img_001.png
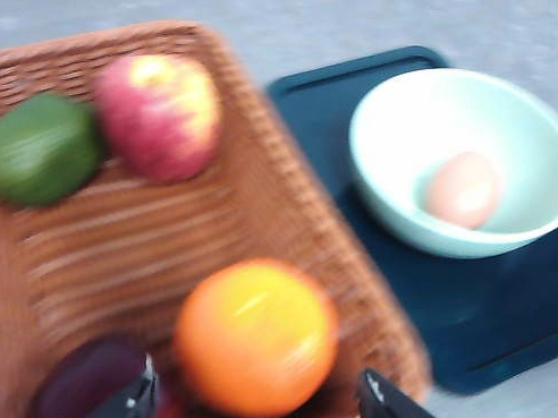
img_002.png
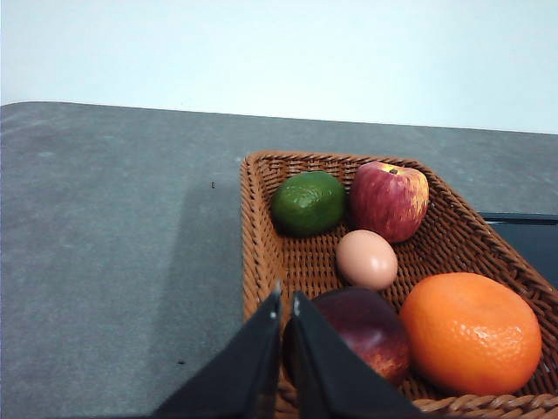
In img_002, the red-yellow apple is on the right.
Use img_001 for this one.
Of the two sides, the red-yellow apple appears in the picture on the left.
